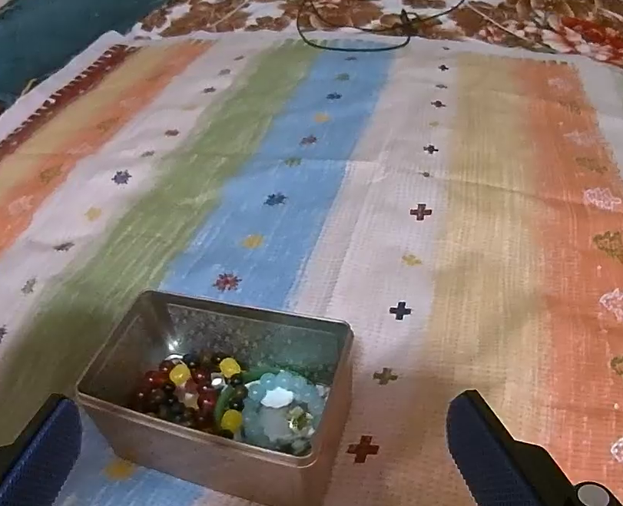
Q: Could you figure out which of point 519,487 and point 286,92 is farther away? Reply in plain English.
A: point 286,92
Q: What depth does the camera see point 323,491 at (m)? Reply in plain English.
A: Maybe 0.239 metres.
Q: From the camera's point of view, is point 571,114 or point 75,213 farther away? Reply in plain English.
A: Point 571,114 sits farther back.
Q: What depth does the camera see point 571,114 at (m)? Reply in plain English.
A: Maybe 0.554 metres.
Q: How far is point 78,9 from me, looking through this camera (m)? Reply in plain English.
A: Roughly 0.864 metres.
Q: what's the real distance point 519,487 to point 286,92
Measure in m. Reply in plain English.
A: Best guess: 0.629 metres.
